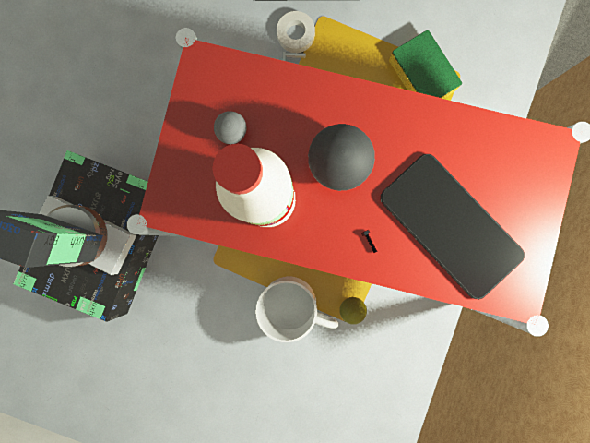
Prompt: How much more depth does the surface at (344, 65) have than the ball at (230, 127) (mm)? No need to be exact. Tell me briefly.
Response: Roughly 328 mm farther from the camera.

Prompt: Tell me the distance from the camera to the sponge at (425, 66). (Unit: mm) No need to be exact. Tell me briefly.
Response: Roughly 801 mm.

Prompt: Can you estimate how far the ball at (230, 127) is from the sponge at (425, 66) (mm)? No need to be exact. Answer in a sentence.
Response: It's about 417 mm.

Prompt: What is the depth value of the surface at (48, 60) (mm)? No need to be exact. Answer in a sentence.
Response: It's roughly 863 mm from the lens.

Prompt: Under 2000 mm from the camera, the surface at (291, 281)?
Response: Yes.

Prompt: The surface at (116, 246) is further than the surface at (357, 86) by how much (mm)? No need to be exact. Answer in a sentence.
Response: It's 181 mm deeper.

